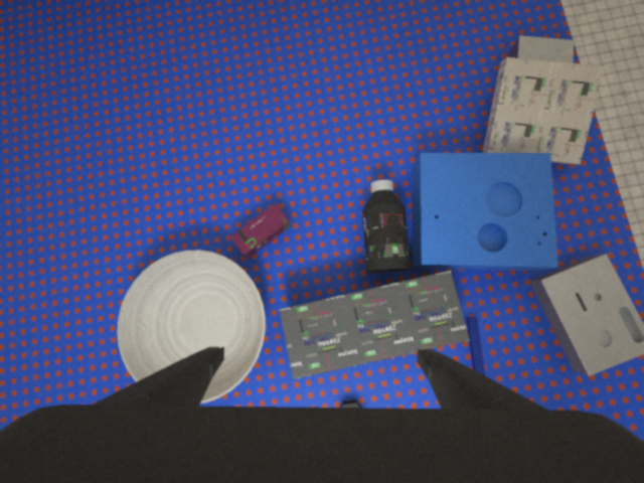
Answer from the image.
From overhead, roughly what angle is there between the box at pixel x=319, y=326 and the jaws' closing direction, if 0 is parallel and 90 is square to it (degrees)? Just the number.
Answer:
13
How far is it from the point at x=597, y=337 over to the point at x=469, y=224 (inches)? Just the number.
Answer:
8.5
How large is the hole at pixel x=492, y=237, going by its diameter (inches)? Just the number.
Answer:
1.4
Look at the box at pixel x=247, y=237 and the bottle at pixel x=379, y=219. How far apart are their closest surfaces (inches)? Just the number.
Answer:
4.0
